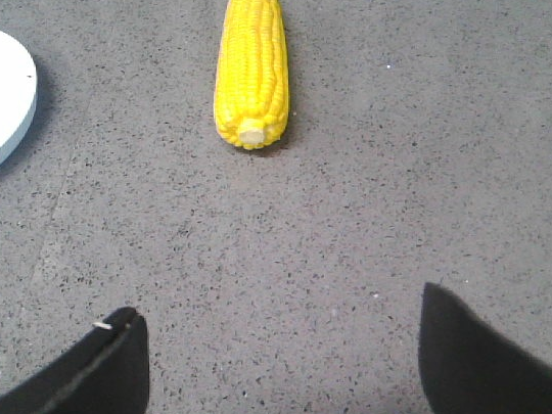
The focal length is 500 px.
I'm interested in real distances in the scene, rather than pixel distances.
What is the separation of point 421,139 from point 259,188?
120 millimetres

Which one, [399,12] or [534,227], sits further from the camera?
[399,12]

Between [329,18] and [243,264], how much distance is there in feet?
0.802

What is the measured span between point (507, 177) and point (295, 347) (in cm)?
18.0

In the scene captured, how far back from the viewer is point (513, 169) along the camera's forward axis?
33.4 cm

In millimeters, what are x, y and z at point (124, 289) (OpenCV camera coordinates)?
(-87, 47, 290)

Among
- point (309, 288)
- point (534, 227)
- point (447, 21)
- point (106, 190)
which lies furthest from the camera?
point (447, 21)

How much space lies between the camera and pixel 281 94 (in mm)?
326

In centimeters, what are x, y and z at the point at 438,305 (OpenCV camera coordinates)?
(3.5, 2.1, 10.8)

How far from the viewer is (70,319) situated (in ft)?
0.921

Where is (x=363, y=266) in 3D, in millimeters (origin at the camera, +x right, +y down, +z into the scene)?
(51, 35, 296)

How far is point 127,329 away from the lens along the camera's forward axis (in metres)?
0.101

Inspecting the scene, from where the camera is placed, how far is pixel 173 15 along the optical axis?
437 mm

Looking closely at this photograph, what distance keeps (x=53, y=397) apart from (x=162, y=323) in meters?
0.205

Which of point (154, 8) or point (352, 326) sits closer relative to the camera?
point (352, 326)

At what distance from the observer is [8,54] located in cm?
38.7

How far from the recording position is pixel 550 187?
325mm

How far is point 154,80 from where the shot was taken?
0.390 m

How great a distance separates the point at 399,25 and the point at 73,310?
1.094ft

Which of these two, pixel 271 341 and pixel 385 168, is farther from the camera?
pixel 385 168

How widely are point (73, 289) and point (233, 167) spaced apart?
12.5cm

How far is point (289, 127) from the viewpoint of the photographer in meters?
0.360

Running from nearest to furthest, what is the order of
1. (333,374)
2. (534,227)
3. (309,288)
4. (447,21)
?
(333,374) < (309,288) < (534,227) < (447,21)
